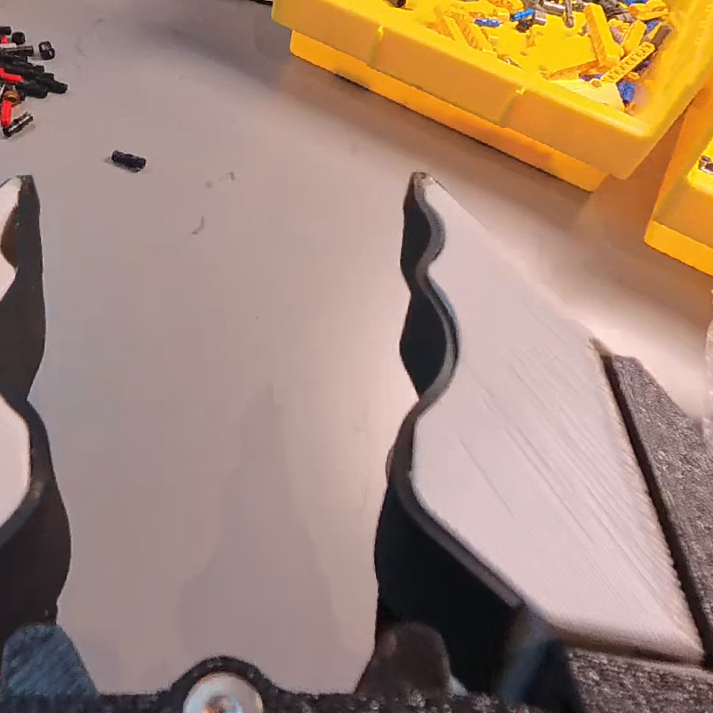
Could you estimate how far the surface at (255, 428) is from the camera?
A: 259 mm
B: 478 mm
A
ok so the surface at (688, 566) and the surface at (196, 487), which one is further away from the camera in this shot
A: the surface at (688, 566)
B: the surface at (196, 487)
B
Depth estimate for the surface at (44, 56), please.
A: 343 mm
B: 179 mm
A
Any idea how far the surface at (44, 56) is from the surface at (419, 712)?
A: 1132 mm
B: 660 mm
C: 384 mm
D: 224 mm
C
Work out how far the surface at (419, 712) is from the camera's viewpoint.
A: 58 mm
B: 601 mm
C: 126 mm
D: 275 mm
A
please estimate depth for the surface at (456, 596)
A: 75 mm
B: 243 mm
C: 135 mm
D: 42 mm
A
